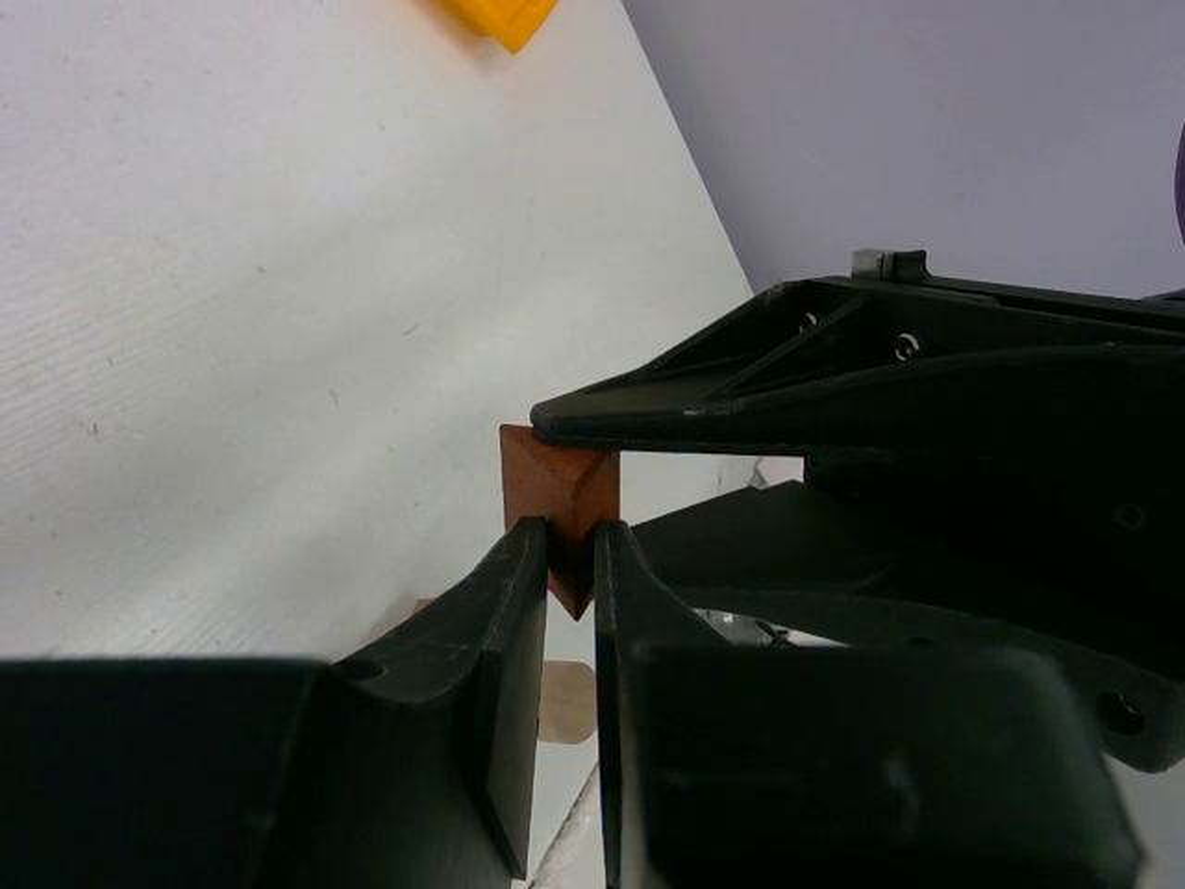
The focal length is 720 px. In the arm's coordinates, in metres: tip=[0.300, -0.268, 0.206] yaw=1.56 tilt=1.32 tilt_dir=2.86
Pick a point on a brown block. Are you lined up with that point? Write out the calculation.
Brown block: pixel (569, 486)
Spot straight below the gripper: (564, 569)
Offset right in the picture ≈ -0.006 m
Offset up in the picture ≈ 0.015 m
Picture right, in the arm's axes = (cos(yaw), sin(yaw)) = (cos(1.56), sin(1.56)) = (0.011, 1.000)
Picture up, in the arm's axes = (-sin(yaw), cos(yaw)) = (-1.000, 0.011)
Move = offset right · picture right + offset up · picture up = -0.006 · (0.011, 1.000) + 0.015 · (-1.000, 0.011) = (-0.015, -0.006) m
Goal = tip + move = (0.300, -0.268) + (-0.015, -0.006) = (0.285, -0.274) m
Length of the move = √((-0.015)² + (-0.006)²) = 0.016 m
Lined up (within 0.02 m)? 0.016 < 0.02, so yes
